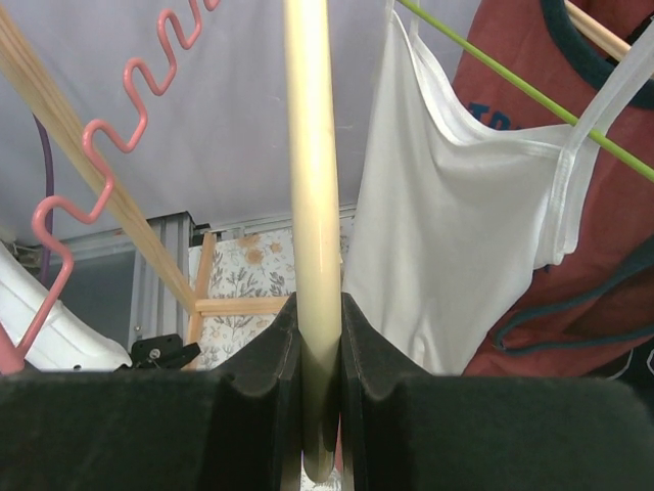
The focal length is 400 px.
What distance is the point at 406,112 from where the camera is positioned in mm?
324

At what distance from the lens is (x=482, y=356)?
402 millimetres

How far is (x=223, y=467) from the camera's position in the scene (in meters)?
0.041

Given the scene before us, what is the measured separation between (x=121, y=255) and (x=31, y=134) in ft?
0.743

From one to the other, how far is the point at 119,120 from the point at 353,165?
0.352 metres

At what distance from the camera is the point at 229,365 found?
82mm

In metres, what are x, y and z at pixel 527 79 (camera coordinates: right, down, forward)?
(0.151, -0.129, 0.300)

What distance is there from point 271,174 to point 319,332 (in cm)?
59.0

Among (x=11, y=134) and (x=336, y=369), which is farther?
(x=11, y=134)

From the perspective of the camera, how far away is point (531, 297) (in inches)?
13.76

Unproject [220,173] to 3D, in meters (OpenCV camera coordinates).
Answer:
(-0.171, -0.123, 0.642)

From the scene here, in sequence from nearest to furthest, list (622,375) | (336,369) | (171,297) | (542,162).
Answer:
1. (336,369)
2. (542,162)
3. (622,375)
4. (171,297)

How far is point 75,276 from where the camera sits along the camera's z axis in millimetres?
655

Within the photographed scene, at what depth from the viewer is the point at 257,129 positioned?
583mm

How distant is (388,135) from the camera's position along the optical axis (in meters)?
0.353

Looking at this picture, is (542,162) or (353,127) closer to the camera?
(542,162)

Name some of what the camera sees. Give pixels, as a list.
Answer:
- cream hanger (309, 153)

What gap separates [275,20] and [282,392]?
19.50 inches
